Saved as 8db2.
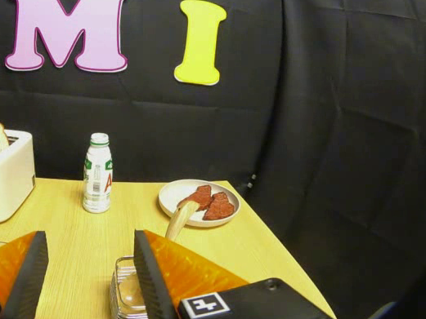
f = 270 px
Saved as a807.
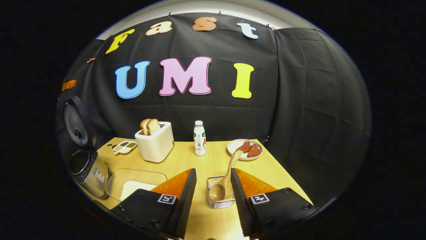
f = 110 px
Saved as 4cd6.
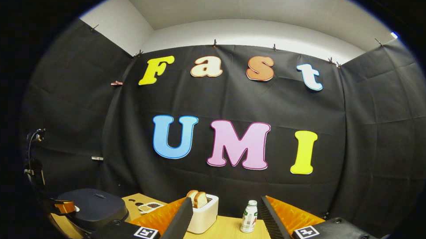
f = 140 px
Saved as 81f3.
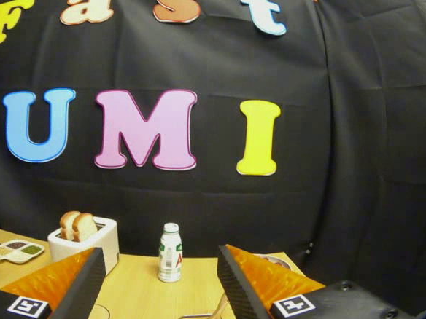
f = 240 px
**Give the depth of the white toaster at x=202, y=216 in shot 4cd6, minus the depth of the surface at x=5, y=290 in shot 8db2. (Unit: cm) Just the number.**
36.8

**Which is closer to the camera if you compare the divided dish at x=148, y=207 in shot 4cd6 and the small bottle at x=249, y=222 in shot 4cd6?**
small bottle

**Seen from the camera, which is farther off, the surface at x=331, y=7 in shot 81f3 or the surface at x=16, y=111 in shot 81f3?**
surface at x=331, y=7 in shot 81f3

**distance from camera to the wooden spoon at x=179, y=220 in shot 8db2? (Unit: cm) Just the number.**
33.8

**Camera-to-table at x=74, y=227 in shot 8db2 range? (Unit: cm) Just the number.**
47.6

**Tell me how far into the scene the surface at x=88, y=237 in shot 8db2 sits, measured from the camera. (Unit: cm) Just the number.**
46.1

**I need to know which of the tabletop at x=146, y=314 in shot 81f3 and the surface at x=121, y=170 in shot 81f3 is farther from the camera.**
surface at x=121, y=170 in shot 81f3

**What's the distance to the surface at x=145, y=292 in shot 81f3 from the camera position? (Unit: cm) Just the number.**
50.3

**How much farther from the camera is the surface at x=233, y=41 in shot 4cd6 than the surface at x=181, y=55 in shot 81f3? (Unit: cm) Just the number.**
46.7

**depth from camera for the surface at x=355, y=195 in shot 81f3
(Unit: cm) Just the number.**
82.8

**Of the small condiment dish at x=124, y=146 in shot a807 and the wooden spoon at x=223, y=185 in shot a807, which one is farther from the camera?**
small condiment dish

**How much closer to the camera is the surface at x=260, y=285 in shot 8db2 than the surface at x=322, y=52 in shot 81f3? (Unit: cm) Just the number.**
86.7

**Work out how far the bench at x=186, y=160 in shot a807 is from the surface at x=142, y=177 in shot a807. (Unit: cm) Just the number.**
24.2

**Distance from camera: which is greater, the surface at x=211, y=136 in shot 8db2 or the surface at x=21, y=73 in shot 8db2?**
surface at x=211, y=136 in shot 8db2

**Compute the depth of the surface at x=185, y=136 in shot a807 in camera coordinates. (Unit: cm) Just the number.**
76.8

